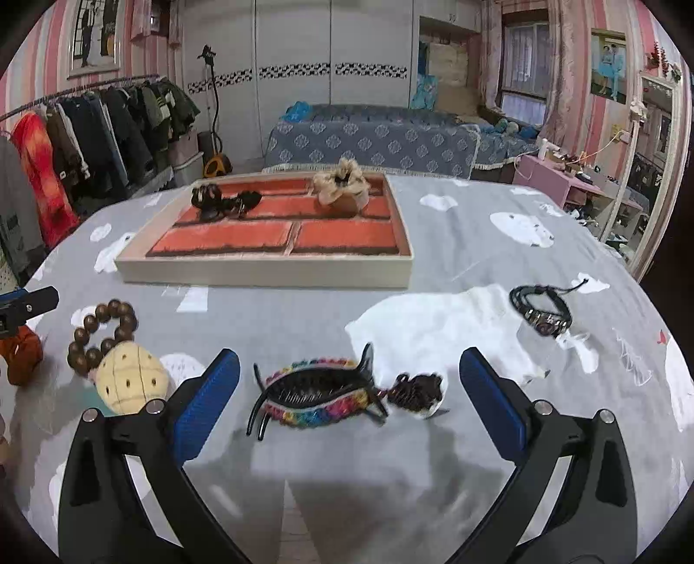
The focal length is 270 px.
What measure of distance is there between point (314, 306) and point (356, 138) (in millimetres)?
1414

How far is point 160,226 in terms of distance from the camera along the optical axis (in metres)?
0.318

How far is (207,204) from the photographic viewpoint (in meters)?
0.356

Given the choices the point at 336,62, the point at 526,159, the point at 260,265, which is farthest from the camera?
the point at 336,62

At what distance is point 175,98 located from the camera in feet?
5.405

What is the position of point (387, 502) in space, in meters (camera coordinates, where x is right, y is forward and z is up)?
(0.023, 0.105, -0.123)

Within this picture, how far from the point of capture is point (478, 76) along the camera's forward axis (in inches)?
98.29

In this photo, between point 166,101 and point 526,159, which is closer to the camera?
point 526,159

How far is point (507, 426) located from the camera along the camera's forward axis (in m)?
0.062

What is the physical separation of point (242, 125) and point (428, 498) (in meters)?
3.758

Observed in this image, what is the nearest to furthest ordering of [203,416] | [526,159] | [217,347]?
[203,416]
[217,347]
[526,159]

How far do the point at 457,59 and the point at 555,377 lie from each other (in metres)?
4.053

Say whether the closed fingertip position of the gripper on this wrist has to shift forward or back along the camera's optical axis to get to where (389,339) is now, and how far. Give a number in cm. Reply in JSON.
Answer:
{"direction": "forward", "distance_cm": 6.9}

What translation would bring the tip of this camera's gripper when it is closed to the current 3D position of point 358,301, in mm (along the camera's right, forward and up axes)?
(10, 101, 14)

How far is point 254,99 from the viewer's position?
106.92 inches

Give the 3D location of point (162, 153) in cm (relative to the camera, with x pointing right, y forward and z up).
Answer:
(-175.7, 191.7, 116.5)

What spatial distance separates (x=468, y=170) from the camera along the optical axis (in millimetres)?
1541

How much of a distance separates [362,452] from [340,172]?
0.329 meters

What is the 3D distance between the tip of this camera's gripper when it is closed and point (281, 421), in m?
0.071

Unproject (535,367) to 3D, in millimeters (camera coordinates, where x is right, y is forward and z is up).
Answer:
(149, 164, -72)

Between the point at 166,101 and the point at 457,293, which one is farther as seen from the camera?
the point at 166,101

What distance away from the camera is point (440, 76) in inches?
105.86

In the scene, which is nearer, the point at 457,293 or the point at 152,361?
the point at 152,361

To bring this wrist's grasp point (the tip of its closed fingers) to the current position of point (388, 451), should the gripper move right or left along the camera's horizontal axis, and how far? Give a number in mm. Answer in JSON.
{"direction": "right", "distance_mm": 24}

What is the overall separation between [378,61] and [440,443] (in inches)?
144.94

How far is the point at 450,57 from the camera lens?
249.7 cm

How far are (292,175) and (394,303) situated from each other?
0.956 ft
